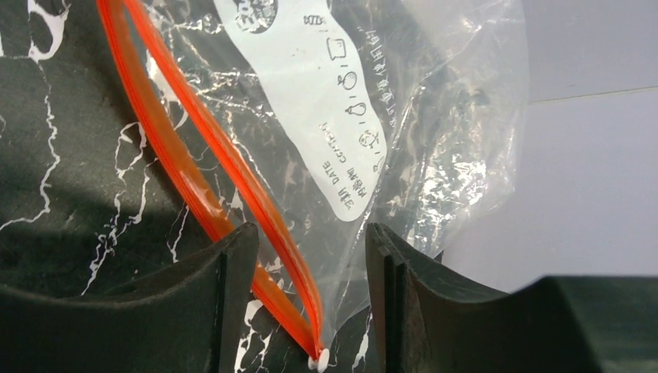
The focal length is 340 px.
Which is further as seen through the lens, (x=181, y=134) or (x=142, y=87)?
(x=181, y=134)

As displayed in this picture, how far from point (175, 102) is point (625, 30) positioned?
0.372 m

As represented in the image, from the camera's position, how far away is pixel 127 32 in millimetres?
142

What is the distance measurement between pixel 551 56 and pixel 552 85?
0.180 ft

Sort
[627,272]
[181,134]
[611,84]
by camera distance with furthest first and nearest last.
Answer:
1. [611,84]
2. [627,272]
3. [181,134]

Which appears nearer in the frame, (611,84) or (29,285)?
(29,285)

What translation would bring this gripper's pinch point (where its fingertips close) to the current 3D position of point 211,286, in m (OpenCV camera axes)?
(-0.022, 0.008, -0.063)

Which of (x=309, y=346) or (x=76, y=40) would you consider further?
(x=309, y=346)

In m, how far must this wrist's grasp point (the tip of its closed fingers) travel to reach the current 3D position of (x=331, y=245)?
0.099

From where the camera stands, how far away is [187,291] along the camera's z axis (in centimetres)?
7.7

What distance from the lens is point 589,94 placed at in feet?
1.256

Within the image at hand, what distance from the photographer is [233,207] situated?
188 mm

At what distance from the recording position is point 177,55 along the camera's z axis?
163mm

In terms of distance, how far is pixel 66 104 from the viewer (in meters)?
0.134

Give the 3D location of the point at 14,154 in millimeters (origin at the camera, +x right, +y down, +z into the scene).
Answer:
(-117, -13, 123)

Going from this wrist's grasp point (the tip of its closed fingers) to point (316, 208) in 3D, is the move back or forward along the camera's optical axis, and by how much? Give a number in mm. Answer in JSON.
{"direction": "forward", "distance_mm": 84}

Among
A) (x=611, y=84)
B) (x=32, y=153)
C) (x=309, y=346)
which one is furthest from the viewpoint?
(x=611, y=84)

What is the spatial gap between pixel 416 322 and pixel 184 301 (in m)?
0.050

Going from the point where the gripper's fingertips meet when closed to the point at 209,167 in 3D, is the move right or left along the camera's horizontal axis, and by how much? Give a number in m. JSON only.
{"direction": "left", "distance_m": 0.055}

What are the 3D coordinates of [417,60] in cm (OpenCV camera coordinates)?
(8.4, -12.3, 31.9)

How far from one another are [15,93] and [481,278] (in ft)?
1.384

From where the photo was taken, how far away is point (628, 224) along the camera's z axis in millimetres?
321

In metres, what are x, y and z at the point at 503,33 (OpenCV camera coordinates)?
(0.175, -0.157, 0.335)

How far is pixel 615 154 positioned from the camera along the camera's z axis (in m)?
0.348

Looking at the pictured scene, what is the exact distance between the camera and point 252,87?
0.185 meters

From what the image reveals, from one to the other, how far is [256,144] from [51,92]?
0.095 metres

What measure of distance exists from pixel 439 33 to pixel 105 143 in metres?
0.325
